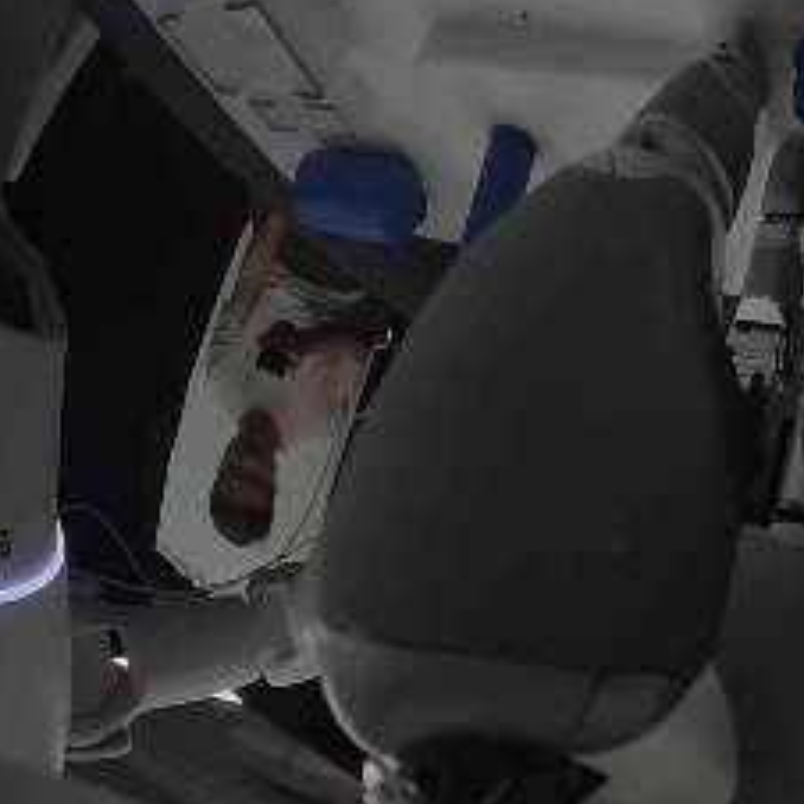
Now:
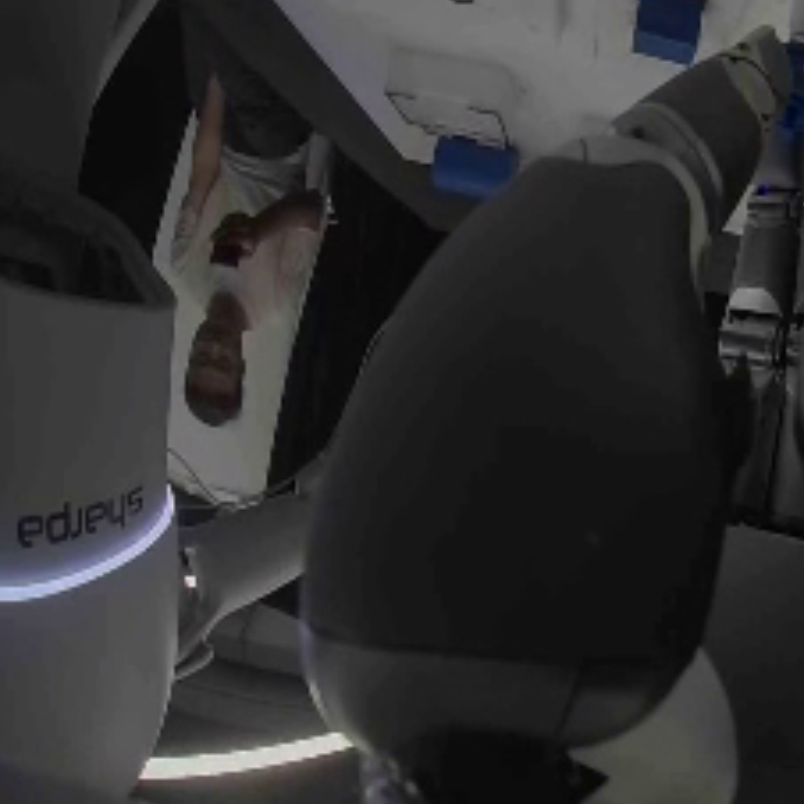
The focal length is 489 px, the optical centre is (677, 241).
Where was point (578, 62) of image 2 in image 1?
out of view
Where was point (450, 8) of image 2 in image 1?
out of view
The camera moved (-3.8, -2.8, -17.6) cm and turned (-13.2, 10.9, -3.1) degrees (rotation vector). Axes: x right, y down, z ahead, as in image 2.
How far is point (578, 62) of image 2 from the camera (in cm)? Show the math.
Same point in image 1: out of view, so can't triangulate
Estimated depth ≈ 22.8 cm
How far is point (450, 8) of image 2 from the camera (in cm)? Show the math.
Same point in image 1: out of view, so can't triangulate
Estimated depth ≈ 18.0 cm
